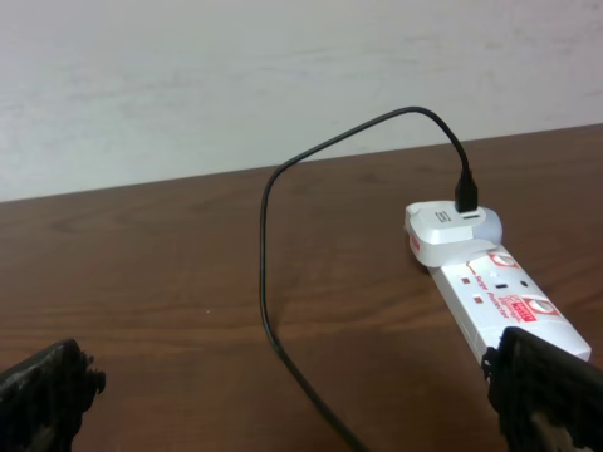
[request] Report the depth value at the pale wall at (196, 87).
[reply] 0.553m
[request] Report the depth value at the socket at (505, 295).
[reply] 0.298m
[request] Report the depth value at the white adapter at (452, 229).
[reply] 0.327m
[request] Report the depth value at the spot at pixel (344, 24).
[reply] 0.525m
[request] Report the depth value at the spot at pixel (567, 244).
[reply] 0.380m
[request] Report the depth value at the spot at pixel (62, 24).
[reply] 0.502m
